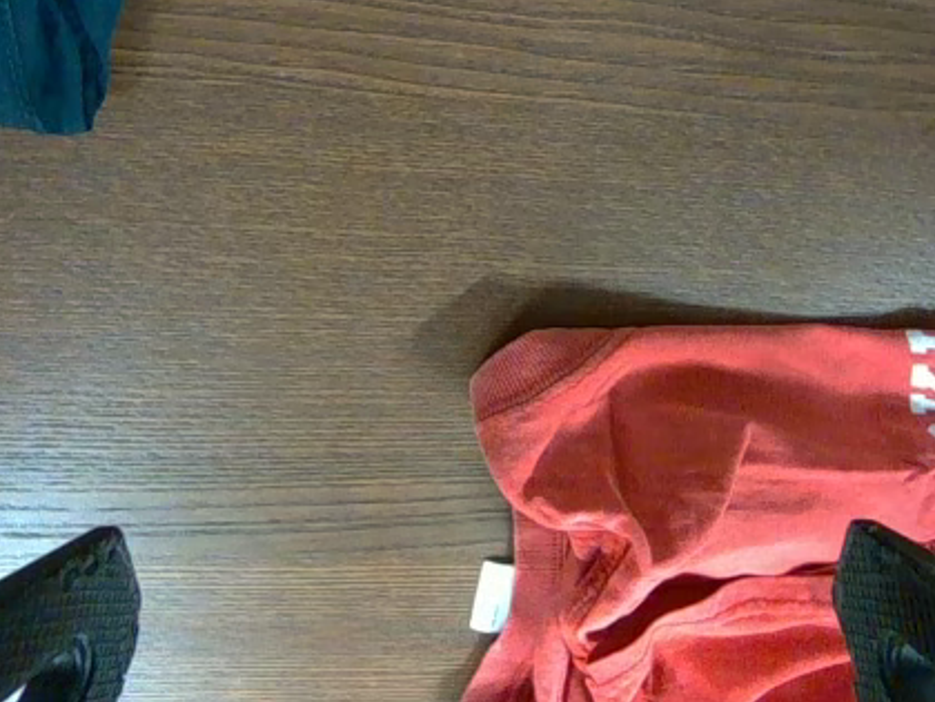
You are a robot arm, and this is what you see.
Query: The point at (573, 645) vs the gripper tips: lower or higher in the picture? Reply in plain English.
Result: In the picture, the point at (573, 645) appears lower than the gripper tips.
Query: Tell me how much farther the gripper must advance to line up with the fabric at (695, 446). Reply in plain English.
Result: Looks like 12.5 cm.
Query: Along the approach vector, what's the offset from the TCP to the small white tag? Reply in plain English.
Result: Looks like 13.9 cm.
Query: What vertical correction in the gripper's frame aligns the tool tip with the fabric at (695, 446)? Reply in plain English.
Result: It's 7.5 cm down.
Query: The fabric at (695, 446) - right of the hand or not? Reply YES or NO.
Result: YES
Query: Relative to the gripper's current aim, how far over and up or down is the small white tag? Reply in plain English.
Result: Adjust 0.2 cm right and 14.8 cm down.
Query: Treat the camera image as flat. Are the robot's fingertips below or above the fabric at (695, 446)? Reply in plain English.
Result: The robot's fingertips appear below the fabric at (695, 446) in the camera image.
